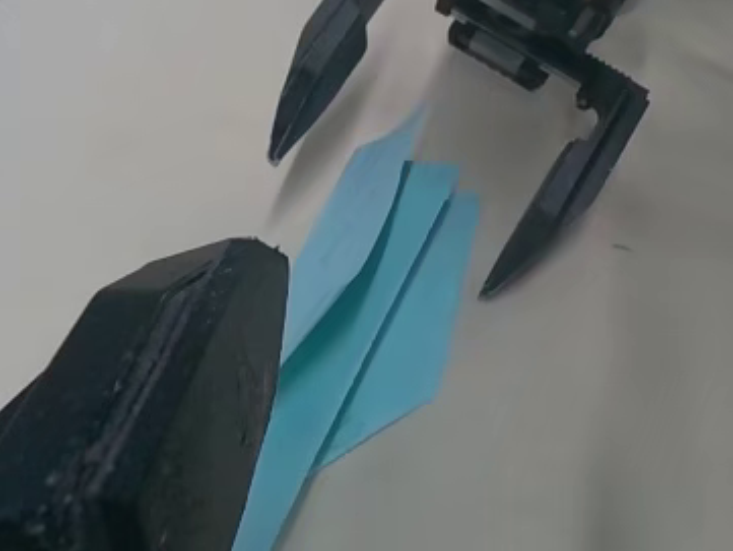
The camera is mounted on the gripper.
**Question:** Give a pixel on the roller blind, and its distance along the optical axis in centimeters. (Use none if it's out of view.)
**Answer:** none

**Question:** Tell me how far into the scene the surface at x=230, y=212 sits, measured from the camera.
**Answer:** 26 cm.

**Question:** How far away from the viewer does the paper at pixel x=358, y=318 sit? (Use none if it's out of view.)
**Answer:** 23 cm.

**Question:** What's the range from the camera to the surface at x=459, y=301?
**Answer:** 23 cm.

